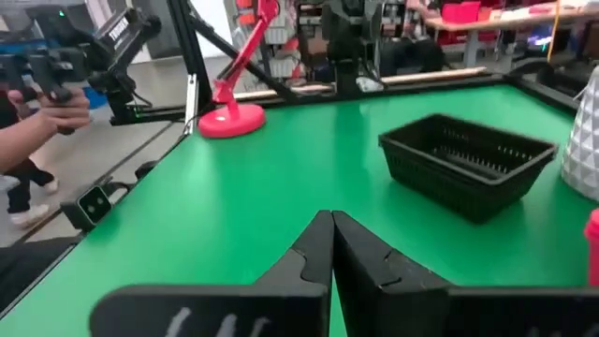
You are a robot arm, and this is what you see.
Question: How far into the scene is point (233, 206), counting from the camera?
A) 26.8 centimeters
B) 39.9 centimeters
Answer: B)

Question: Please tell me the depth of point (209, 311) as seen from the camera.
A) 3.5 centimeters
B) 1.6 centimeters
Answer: A)

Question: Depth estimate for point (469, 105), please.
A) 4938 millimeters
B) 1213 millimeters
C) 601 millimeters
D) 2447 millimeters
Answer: C)

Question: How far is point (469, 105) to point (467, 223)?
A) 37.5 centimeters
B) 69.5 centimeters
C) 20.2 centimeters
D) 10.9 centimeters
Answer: A)

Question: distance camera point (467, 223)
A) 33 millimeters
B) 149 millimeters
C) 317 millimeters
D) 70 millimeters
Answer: C)

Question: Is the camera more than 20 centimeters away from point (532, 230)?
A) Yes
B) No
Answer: A)

